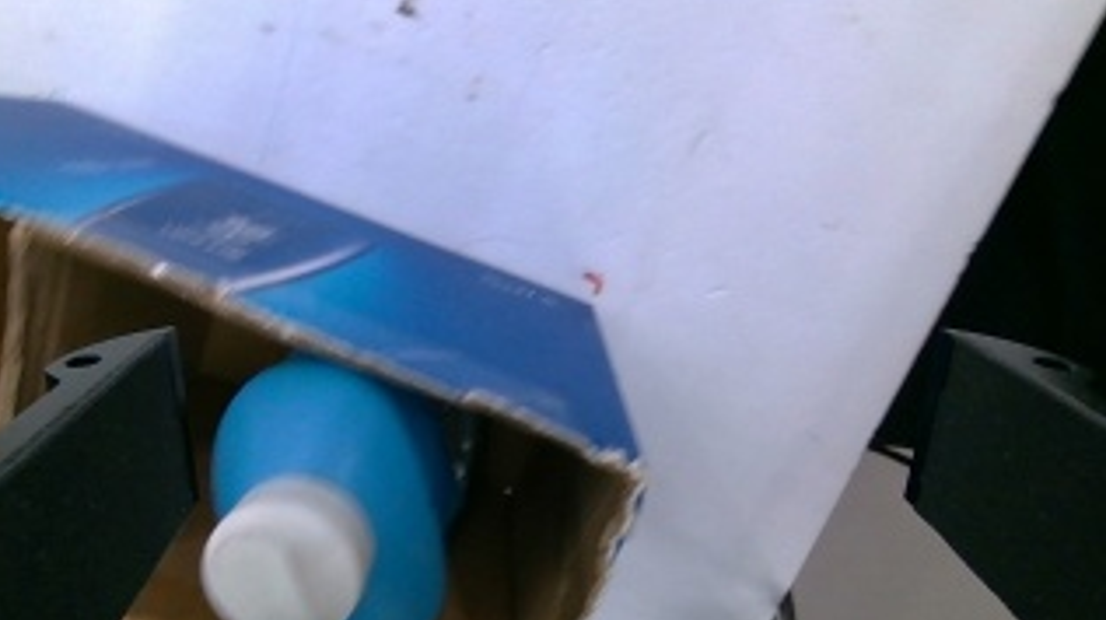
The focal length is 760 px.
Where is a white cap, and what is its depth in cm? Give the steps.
Pixel: (288, 558)
Edge pixels: (234, 507), (345, 619)
Span in the image = √((345 - 234)² + (619 - 507)²) = 158 px
True span ≈ 3.2 cm
Depth = focal length × true span / span in the image = 760 × 3.2 / 158 = 15.4 cm
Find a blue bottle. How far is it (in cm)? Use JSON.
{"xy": [337, 499], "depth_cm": 16.0}
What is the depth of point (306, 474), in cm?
16.2
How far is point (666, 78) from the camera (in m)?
0.307
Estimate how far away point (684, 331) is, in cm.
33.5
